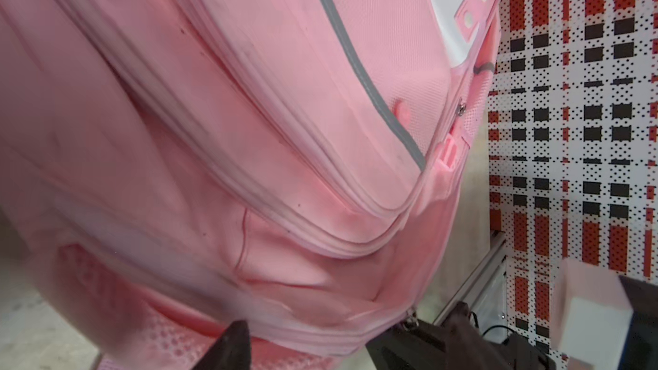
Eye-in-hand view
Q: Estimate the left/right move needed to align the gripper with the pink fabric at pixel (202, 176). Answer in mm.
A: To line the gripper up with the pink fabric at pixel (202, 176), it needs to move 54 mm left.
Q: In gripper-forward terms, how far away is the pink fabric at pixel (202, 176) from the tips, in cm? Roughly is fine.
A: Only counting the approach direction, the pink fabric at pixel (202, 176) is forward of the fingertip plane by 4 cm.
